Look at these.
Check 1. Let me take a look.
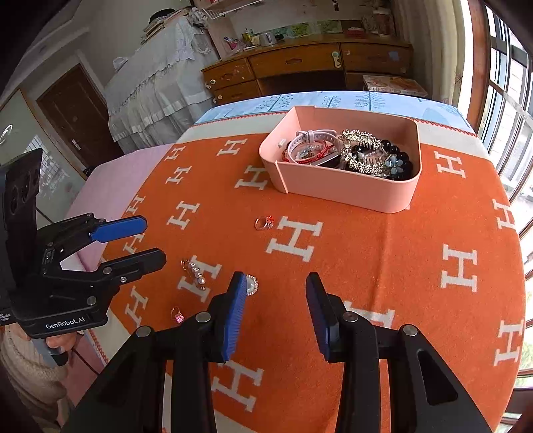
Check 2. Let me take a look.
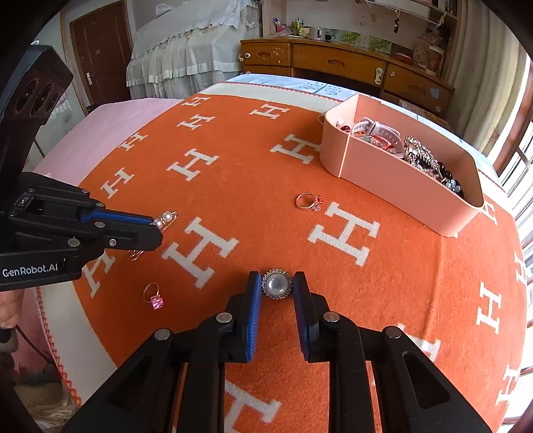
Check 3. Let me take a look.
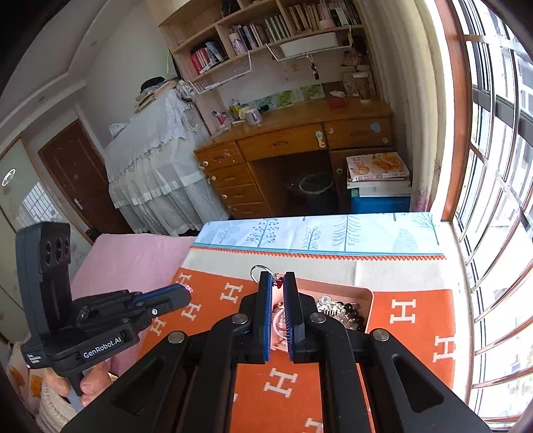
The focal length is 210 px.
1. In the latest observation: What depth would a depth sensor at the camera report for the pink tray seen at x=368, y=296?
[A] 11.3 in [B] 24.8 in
[A]
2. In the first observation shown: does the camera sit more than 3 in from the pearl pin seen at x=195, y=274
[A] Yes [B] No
[A]
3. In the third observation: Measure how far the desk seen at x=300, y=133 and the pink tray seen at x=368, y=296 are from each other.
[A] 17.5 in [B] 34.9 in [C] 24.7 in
[B]
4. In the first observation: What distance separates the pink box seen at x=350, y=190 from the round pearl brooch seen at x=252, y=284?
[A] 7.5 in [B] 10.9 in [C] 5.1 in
[C]
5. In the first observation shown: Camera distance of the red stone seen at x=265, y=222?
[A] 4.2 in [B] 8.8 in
[B]
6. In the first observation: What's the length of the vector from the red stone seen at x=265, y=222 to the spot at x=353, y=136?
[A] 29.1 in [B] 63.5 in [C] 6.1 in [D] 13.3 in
[C]
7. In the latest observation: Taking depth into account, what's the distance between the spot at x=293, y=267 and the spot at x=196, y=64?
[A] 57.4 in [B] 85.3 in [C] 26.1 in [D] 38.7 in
[A]
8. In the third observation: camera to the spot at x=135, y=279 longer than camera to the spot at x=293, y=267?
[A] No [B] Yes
[B]
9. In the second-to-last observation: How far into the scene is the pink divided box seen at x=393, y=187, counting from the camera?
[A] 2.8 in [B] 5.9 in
[B]
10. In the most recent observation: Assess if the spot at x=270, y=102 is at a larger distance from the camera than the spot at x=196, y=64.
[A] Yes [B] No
[A]
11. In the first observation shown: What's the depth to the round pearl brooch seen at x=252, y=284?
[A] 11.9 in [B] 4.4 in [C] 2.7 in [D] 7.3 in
[D]
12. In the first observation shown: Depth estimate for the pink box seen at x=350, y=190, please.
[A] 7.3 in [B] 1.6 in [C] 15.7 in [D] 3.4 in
[A]
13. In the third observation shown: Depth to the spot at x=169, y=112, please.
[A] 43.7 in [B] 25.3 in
[A]
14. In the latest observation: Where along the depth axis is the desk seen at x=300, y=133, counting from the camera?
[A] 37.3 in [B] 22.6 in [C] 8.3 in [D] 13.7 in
[A]
